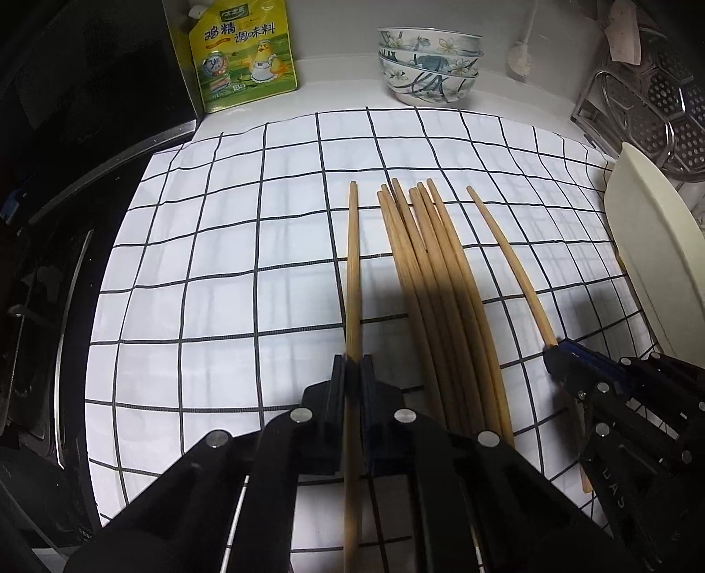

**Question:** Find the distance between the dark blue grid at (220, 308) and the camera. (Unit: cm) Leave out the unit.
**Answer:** 14.1

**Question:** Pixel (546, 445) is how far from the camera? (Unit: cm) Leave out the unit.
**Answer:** 10.7

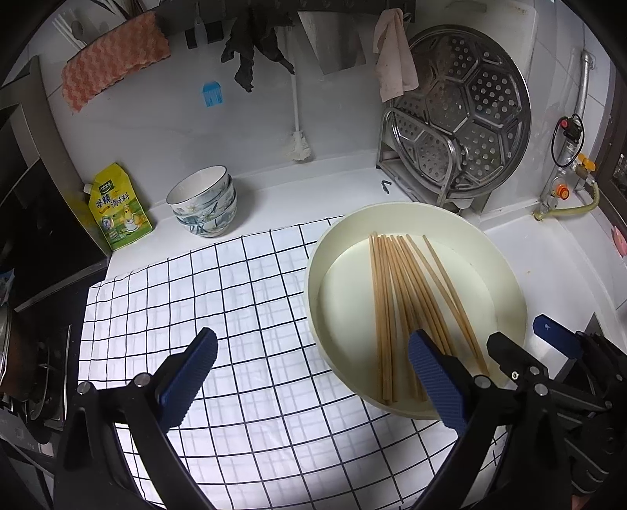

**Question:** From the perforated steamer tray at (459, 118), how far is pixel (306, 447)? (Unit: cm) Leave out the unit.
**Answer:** 50.1

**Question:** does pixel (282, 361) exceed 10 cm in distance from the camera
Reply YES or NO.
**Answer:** YES

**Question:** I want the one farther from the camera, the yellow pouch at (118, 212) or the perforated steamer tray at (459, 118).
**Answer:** yellow pouch

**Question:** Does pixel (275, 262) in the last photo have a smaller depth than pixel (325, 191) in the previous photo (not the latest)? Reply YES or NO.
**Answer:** NO

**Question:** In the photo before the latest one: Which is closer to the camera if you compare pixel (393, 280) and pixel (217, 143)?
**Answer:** pixel (393, 280)

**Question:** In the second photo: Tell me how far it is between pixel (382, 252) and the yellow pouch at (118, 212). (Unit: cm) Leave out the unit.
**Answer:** 53.1

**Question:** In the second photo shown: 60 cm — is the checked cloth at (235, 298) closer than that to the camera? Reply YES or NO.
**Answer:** YES

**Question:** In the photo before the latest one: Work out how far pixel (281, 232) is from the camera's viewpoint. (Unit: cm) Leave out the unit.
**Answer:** 16.5

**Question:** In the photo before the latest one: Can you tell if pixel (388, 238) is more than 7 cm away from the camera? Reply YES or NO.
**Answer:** YES

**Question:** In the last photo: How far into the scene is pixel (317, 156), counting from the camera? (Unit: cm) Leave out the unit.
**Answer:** 49.1

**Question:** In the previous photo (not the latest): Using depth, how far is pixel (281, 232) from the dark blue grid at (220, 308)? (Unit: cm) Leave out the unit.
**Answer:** 6.1

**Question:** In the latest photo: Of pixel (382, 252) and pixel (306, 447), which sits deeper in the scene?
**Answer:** pixel (382, 252)

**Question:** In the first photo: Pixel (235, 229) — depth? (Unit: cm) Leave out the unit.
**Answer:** 16.5

